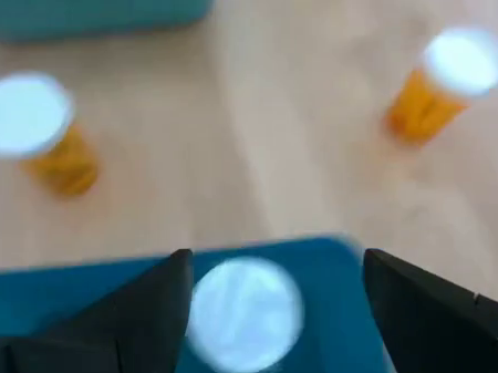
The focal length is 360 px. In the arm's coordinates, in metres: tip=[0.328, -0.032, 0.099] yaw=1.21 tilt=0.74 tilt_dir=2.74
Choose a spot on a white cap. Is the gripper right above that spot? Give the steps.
White cap: at (244, 312)
Spot straight below the gripper: (264, 283)
Error right in the picture ~ -0.008 m
Error up in the picture ~ -0.012 m
Picture right, in the arm's axes = (cos(yaw), sin(yaw)) = (cos(1.21), sin(1.21)) = (0.353, 0.936)
Picture up, in the arm's axes = (-sin(yaw), cos(yaw)) = (-0.936, 0.353)
Move = error right * picture right + error up * picture up = -0.008 * (0.353, 0.936) + (-0.012) * (-0.936, 0.353) = (0.008, -0.012) m
New position = tip + move = (0.328, -0.032) + (0.008, -0.012) = (0.336, -0.044) m
Length of the move = sqrt(0.008**2 + (-0.012)**2) = 0.014 m
Lined up (within 0.02 m)? 0.014 < 0.02, so yes
